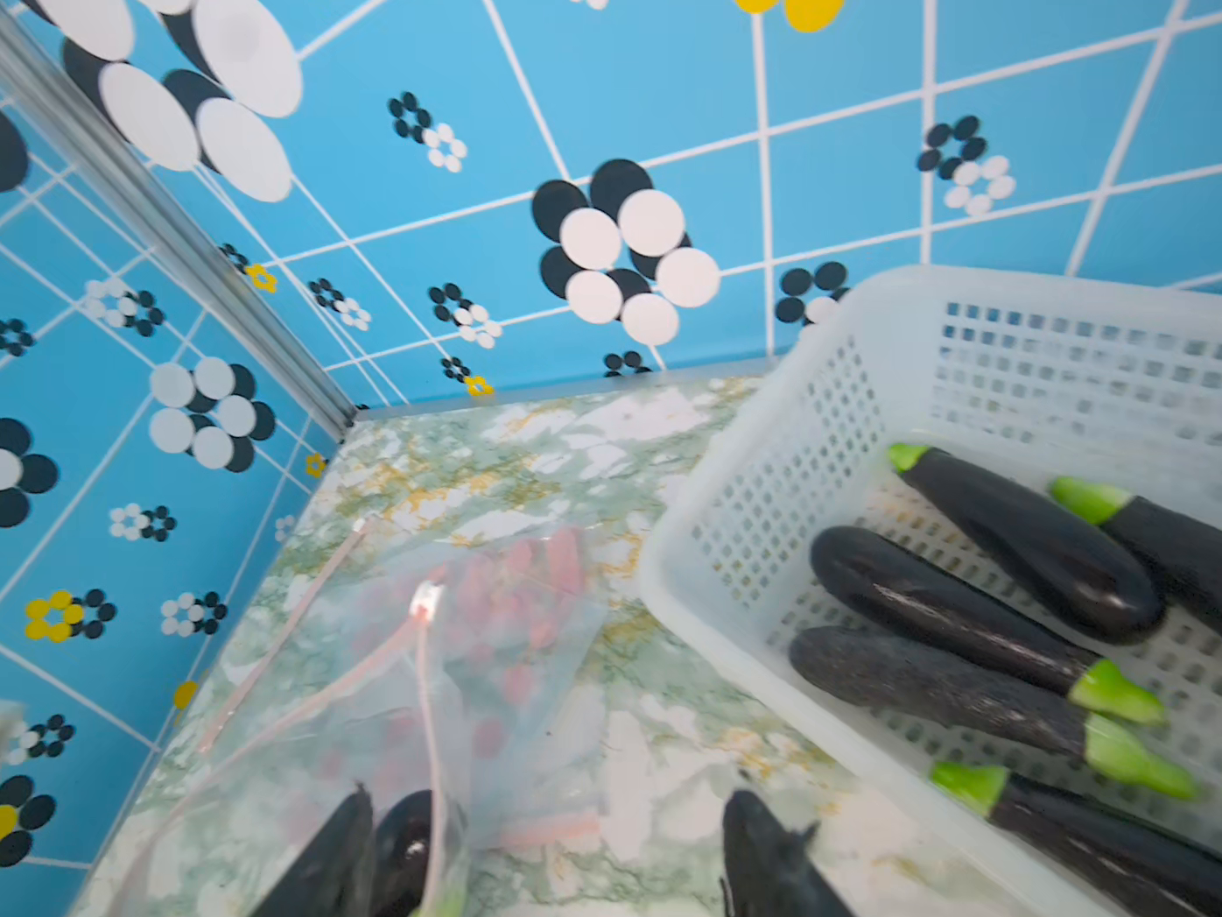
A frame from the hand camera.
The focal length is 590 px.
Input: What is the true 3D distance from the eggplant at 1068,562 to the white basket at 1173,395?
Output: 106 millimeters
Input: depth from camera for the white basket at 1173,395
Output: 308 millimeters
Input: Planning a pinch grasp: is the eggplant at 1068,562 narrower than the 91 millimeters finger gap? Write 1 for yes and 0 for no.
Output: 1
